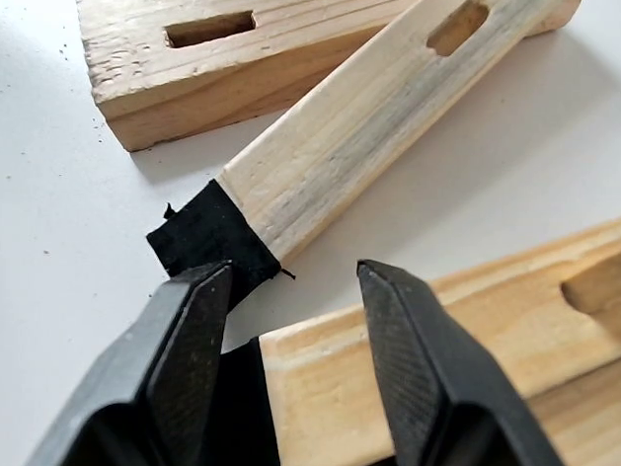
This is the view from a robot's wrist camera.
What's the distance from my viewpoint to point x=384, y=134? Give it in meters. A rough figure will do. 0.11 m
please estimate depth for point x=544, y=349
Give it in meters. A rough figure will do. 0.09 m
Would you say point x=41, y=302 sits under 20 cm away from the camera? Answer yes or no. yes
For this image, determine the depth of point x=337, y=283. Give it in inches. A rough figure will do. 4 in
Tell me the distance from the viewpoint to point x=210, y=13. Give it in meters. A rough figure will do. 0.12 m
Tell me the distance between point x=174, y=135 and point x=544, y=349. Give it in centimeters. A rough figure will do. 15 cm
